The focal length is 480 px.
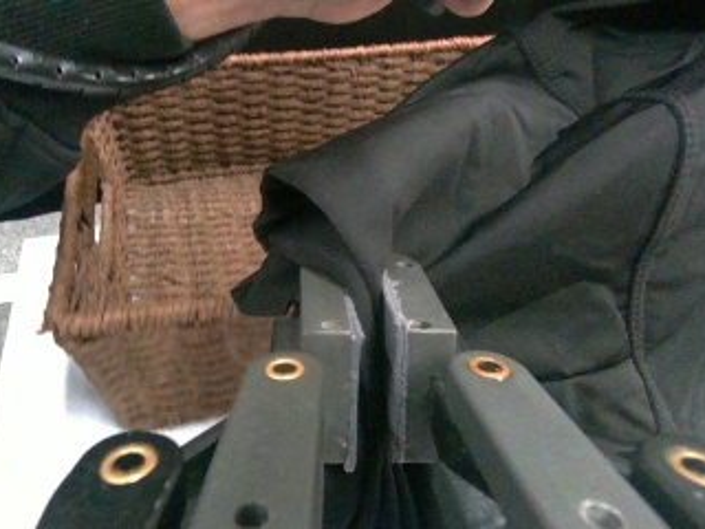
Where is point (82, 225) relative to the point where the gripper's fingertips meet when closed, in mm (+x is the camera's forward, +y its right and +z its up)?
(145, -151, 28)

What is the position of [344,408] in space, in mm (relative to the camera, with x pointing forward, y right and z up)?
(79, -1, -24)

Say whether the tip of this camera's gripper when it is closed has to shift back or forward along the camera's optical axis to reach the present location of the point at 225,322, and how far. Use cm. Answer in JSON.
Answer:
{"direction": "forward", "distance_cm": 11.3}

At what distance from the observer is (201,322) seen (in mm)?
221

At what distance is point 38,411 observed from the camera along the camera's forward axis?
0.29 m

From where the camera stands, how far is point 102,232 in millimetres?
306

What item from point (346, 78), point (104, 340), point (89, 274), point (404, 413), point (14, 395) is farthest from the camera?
point (346, 78)

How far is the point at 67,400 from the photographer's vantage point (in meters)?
0.30

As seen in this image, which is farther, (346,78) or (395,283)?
(346,78)

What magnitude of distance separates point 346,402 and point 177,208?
0.39m

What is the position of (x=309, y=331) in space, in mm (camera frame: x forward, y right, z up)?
(79, -7, -11)

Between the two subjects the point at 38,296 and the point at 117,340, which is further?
the point at 38,296

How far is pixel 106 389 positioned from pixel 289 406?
224mm

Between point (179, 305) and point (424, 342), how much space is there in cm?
16.1

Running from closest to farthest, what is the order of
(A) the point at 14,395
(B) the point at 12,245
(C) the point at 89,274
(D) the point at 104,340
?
(D) the point at 104,340
(C) the point at 89,274
(A) the point at 14,395
(B) the point at 12,245

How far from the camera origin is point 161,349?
0.755ft

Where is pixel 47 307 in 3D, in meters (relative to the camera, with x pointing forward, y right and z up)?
(0.202, -0.136, -0.019)

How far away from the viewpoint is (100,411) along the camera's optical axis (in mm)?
295

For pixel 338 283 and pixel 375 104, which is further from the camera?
pixel 375 104

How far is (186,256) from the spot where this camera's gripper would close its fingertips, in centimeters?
30.8

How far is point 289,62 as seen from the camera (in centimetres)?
41.1

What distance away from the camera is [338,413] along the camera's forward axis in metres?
0.08

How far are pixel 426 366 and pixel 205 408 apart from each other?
235 mm

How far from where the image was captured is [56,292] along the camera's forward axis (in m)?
0.21

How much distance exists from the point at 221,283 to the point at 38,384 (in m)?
0.14

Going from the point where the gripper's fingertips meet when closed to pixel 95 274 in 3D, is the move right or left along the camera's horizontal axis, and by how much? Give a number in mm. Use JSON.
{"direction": "left", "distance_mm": 147}

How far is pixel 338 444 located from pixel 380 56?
0.42 meters
